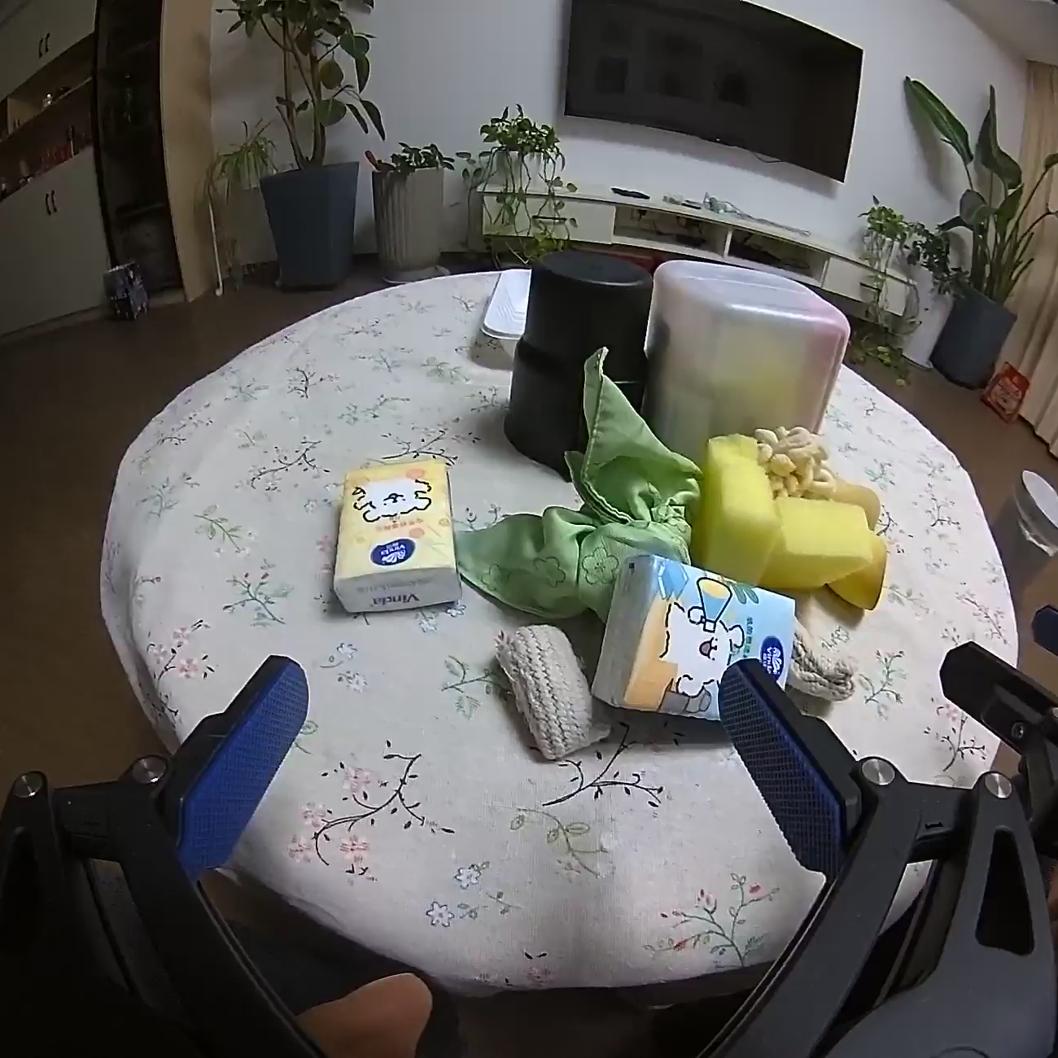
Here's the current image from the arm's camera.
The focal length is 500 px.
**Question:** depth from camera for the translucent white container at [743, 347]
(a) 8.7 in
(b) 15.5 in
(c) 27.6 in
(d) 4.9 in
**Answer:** (a) 8.7 in

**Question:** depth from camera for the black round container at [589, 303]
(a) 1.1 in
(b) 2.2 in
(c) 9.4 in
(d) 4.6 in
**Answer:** (c) 9.4 in

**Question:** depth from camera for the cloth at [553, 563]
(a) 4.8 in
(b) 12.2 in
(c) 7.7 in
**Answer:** (c) 7.7 in

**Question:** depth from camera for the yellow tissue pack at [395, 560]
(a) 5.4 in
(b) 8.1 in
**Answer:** (b) 8.1 in

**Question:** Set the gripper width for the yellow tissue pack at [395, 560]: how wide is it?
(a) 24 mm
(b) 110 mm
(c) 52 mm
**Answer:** (c) 52 mm

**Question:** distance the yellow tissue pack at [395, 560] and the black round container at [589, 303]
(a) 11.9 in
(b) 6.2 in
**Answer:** (b) 6.2 in

